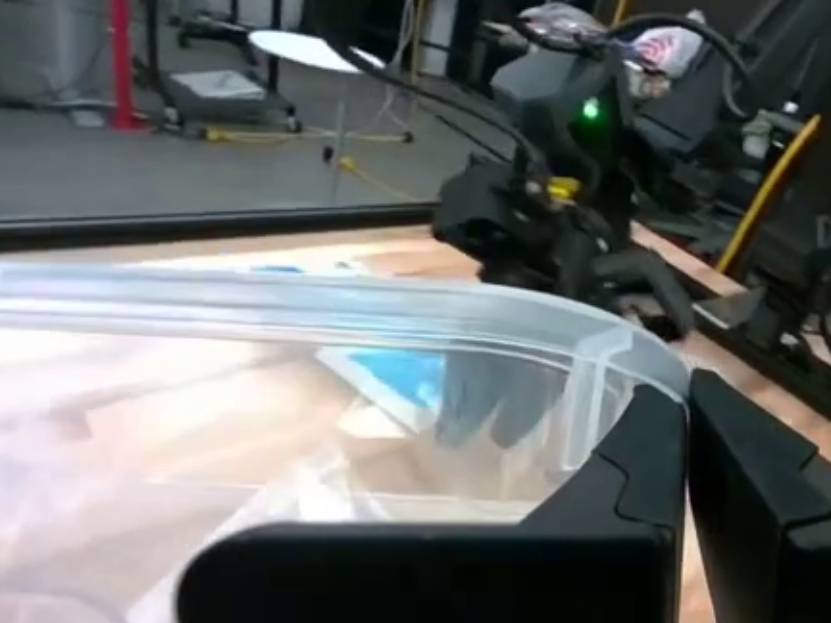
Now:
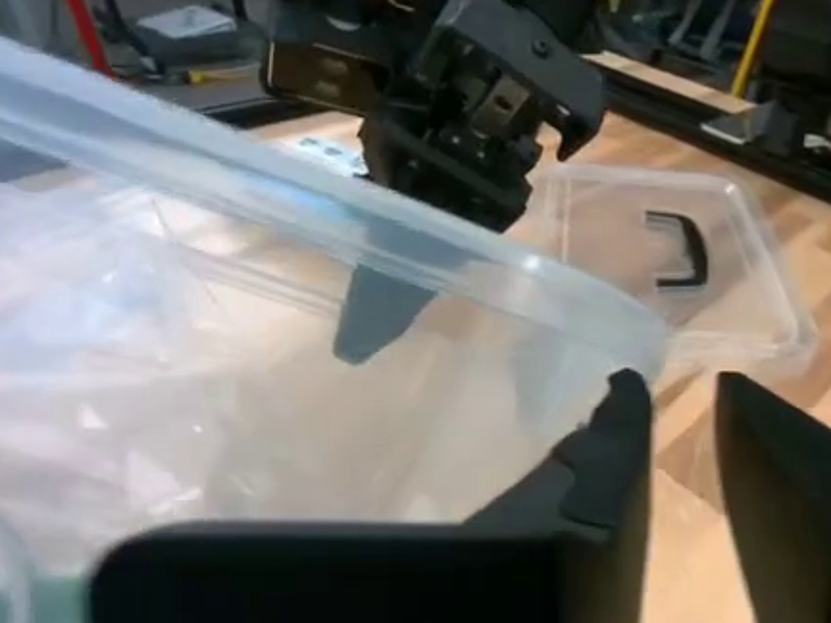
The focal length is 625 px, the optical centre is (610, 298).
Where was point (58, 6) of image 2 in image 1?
[102, 50]
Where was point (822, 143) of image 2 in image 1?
[796, 341]
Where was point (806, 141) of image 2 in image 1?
[783, 338]
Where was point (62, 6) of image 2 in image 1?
[106, 51]
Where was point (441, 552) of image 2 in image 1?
on the gripper
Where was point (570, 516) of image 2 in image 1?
on the gripper
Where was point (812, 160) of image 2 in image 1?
[787, 356]
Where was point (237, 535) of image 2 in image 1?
on the gripper
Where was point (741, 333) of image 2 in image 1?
hidden
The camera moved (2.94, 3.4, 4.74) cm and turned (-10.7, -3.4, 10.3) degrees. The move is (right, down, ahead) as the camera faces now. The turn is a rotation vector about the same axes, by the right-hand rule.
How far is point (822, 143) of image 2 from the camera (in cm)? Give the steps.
In image 1: (796, 341)
Lens distortion: small
Without the rotation = (796, 341) rotated by (10.7, 3.4, -10.3) degrees = (833, 186)
Parallax in y = 186 - 143 = 43 px
Pixels from centre = 186 - 298 = -112 px
Depth = (focal length * move down - pixels from centre * move ahead) / parallax = (625 * 3.4 - (-112) * 4.74) / 43 = (2125 - (-530.88)) / 43 = 2655.88 / 43 = 61.8 cm
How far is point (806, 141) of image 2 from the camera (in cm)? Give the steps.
In image 1: (783, 338)
Lens distortion: small
Without the rotation = (783, 338) rotated by (10.7, 3.4, -10.3) degrees = (819, 185)
Parallax in y = 185 - 141 = 44 px
Pixels from centre = 185 - 298 = -113 px
Depth = (focal length * move down - pixels from centre * move ahead) / parallax = (625 * 3.4 - (-113) * 4.74) / 44 = (2125 - (-535.62)) / 44 = 2660.62 / 44 = 60.5 cm
